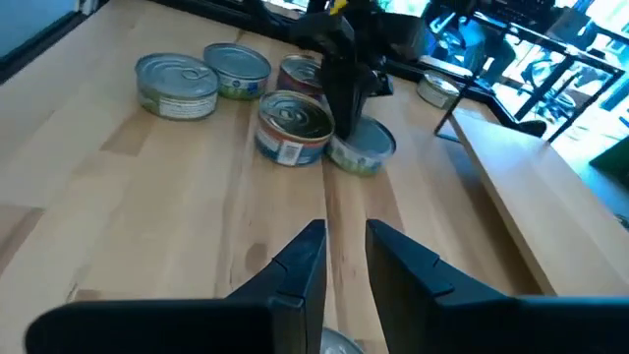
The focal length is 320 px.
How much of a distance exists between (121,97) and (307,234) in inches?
13.11

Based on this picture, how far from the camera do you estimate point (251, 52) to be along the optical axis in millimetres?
431

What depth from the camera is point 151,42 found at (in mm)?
429

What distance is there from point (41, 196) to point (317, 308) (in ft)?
0.848

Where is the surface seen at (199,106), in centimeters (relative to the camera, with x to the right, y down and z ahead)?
(-12.7, -7.4, 33.7)

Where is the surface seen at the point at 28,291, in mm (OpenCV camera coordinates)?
(-176, 69, 191)

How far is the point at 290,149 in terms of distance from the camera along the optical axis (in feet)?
1.085

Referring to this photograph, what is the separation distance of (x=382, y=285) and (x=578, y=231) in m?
0.404

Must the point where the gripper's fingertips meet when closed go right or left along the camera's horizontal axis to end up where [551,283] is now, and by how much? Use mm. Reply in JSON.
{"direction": "right", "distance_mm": 204}

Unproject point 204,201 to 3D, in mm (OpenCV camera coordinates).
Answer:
(-100, 21, 279)

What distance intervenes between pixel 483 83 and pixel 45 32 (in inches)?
30.96

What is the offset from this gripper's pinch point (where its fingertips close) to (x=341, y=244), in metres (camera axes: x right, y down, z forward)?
(0.011, 0.044, 0.188)

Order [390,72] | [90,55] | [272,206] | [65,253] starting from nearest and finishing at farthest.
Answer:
[65,253], [272,206], [90,55], [390,72]

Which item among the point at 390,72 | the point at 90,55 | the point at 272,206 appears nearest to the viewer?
the point at 272,206

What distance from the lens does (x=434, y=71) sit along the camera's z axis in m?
0.649

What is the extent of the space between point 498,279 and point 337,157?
215 millimetres

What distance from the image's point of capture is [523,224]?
343 mm

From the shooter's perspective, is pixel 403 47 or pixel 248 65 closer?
pixel 403 47

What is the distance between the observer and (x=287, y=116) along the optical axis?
0.333 metres

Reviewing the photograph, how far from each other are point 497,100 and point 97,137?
719 millimetres

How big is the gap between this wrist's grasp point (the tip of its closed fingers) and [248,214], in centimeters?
19.1

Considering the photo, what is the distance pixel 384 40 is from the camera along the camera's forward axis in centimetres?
34.5

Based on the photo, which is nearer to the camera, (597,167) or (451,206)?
(451,206)

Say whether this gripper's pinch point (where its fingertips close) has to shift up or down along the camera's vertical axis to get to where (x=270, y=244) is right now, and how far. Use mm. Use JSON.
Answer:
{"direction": "down", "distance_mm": 39}

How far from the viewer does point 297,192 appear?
0.325 metres

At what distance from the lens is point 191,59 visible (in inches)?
14.50

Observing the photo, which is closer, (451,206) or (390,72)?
(451,206)
